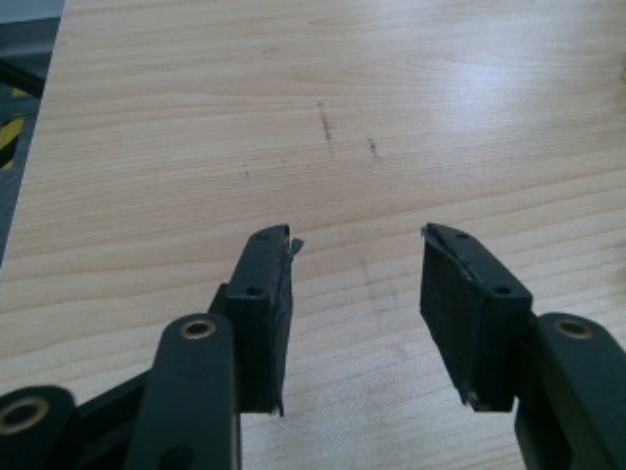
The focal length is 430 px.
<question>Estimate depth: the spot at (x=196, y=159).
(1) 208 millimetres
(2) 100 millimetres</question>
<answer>1</answer>
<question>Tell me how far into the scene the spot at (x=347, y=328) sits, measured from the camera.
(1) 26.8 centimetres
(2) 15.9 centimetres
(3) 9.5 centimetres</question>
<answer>2</answer>
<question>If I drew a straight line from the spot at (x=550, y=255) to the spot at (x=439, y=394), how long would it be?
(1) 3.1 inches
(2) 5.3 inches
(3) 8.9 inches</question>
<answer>1</answer>
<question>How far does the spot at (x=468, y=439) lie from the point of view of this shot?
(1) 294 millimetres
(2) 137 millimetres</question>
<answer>2</answer>
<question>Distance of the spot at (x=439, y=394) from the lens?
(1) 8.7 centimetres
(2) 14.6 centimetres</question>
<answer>2</answer>
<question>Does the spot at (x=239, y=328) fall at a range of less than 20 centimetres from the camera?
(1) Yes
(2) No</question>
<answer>1</answer>
